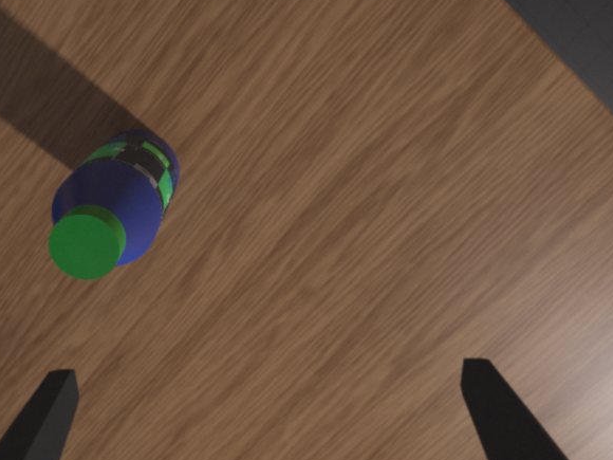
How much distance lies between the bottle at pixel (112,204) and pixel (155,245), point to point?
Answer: Approximately 4.7 in
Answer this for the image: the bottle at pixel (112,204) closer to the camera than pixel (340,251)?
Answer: Yes
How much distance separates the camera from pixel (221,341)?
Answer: Approximately 16.6 in
